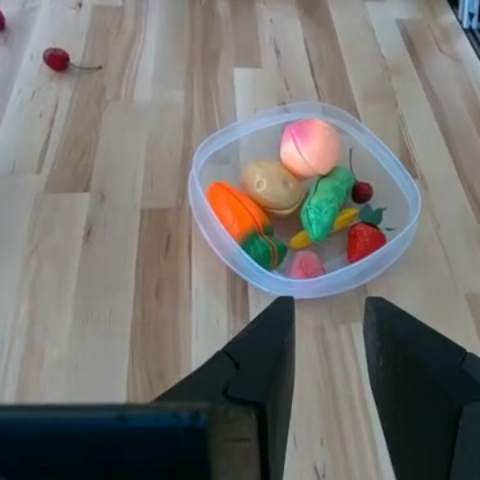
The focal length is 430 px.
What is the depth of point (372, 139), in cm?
45.9
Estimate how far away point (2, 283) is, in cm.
32.5
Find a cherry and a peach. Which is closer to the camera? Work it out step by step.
Cherry: pixel (56, 55), depth ≈ 44.8 cm
Peach: pixel (311, 138), depth ≈ 33.8 cm
Compare the depths: 33.8 < 44.8
Closer to the camera: peach
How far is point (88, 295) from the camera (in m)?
0.329
